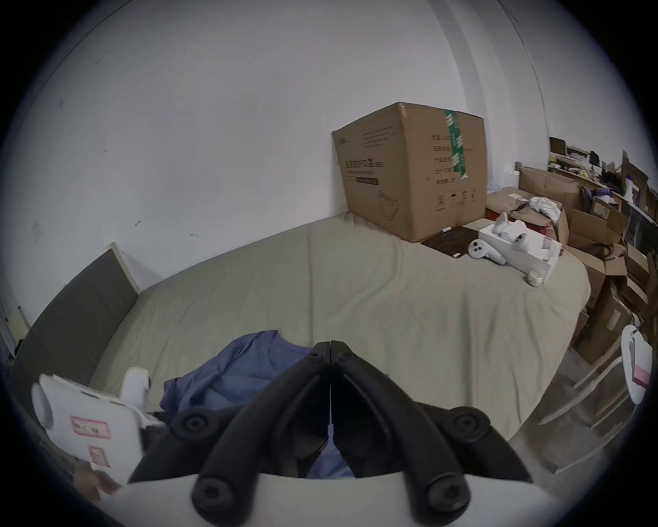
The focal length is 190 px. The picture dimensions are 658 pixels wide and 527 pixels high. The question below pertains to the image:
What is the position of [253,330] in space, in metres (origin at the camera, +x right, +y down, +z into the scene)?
(-0.189, 0.166, 0.448)

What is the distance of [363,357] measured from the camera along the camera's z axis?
1.098 ft

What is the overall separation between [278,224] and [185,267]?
2.091ft

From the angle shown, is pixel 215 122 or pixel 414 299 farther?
pixel 215 122

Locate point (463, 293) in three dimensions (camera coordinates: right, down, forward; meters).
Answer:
(0.332, 0.073, 0.402)

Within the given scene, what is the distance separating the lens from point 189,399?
247 mm

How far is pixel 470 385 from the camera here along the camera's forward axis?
222mm

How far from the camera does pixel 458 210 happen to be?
682mm

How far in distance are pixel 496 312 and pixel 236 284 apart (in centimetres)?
79.4

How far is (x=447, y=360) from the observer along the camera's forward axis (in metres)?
0.28

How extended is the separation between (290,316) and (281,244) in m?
0.52

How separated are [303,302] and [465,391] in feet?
1.38

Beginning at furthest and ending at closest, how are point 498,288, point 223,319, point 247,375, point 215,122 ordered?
point 215,122 > point 223,319 > point 498,288 > point 247,375

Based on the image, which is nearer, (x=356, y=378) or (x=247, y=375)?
(x=356, y=378)

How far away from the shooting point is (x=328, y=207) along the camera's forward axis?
1.14 m

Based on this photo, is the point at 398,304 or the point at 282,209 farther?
the point at 282,209

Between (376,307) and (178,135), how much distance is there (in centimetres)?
120.8

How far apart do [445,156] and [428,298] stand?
20.82 inches

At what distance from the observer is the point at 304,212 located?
1107mm

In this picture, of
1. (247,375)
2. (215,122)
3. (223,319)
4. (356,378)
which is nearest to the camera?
(356,378)

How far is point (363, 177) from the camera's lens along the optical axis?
2.802 feet

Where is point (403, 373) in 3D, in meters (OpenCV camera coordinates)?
(0.128, 0.188, 0.286)

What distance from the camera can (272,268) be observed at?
715 millimetres
